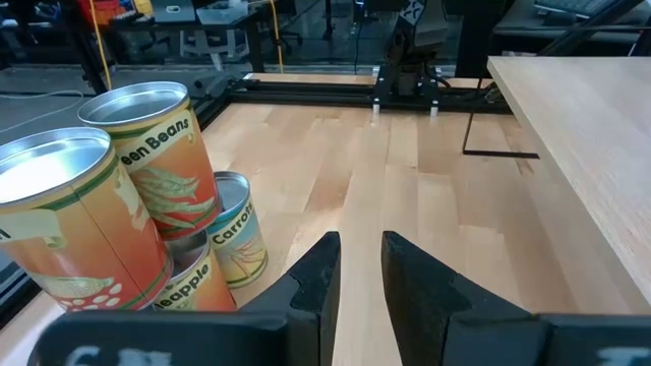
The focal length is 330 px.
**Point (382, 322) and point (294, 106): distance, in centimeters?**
48.0 cm

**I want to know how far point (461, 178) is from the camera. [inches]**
17.9 in

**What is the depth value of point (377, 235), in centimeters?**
37.9 cm

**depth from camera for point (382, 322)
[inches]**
11.6 in

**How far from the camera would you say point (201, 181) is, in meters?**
0.240 m

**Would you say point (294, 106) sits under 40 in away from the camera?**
Yes

